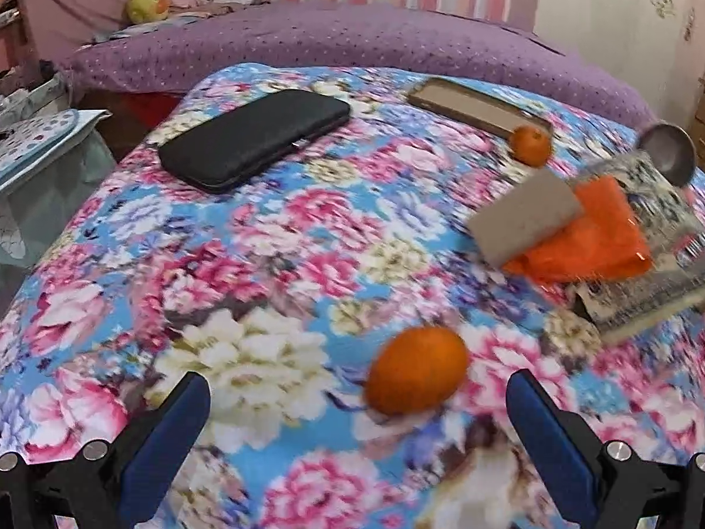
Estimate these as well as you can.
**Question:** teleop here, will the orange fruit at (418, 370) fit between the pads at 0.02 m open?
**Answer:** No.

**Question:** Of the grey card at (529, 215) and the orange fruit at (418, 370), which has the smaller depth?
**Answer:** orange fruit

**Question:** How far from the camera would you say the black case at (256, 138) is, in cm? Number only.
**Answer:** 23.4

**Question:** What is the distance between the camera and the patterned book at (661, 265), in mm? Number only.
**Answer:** 135

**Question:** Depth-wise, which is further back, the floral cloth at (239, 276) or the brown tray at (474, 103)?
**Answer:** brown tray

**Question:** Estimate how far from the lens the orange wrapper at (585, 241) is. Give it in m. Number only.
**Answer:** 0.152

